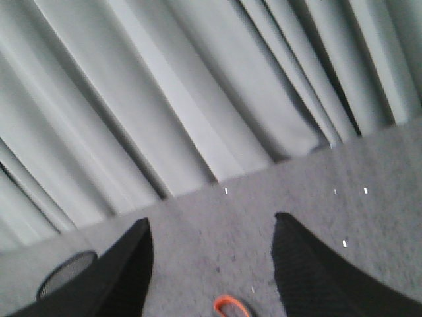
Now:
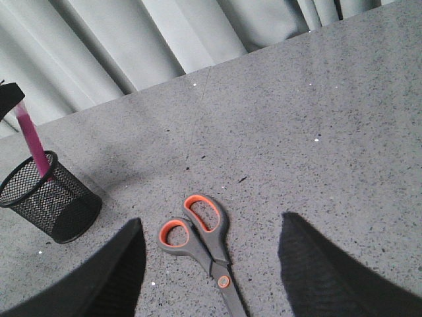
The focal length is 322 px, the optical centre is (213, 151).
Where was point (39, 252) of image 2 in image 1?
out of view
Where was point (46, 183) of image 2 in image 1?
hidden
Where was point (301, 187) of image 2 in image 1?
hidden
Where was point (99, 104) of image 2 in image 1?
[138, 208]
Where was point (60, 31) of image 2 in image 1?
[114, 145]
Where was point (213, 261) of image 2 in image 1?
out of view
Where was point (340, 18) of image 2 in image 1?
[359, 135]
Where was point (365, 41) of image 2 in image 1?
[383, 155]
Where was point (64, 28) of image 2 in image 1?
[117, 142]
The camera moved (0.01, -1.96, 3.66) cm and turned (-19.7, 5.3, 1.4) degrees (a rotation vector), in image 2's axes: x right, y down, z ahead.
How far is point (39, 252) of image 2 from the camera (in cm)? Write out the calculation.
Match in image 1: out of view, so can't triangulate
Depth ≈ 44.8 cm
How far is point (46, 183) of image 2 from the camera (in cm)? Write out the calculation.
Match in image 1: hidden, so can't triangulate
Depth ≈ 38.7 cm
